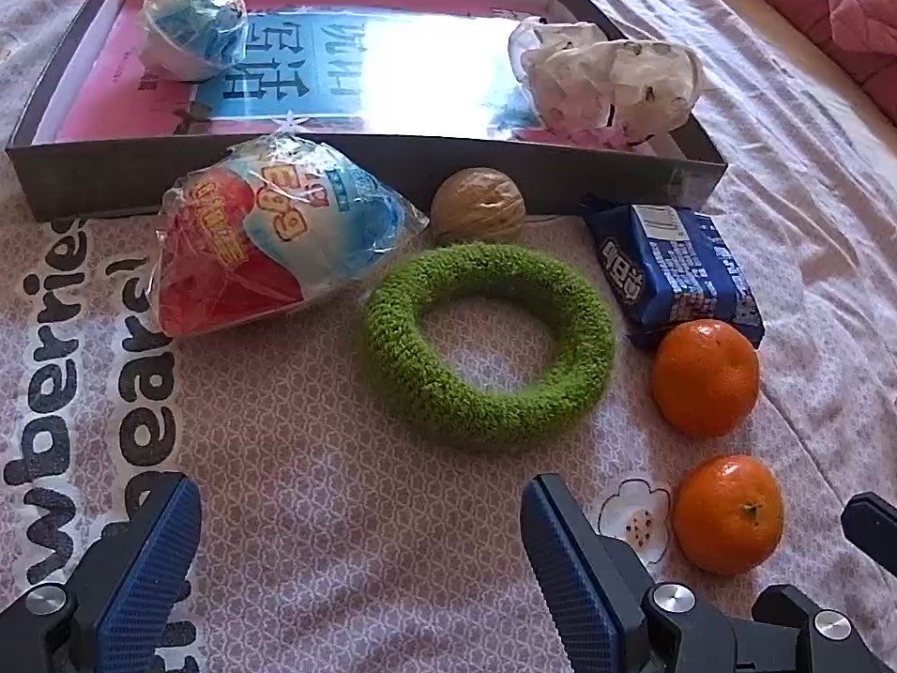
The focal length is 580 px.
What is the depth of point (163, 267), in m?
0.154
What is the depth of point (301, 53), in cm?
27.2
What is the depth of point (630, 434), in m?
0.171
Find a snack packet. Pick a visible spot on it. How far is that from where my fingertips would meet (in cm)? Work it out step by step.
Where the fingertips would meet: at (364, 481), depth ≈ 13.1 cm
Snack packet: at (283, 223), depth ≈ 14.5 cm
Ahead = object depth - fingertip depth = 14.5 - 13.1 = 1.4 cm
Right of the fingertips ≈ -2.1 cm
Down from the fingertips ≈ -6.2 cm
Distance = √(ahead² + right² + down²) = √(1.4² + (-2.1)² + (-6.2)²) = 6.7 cm
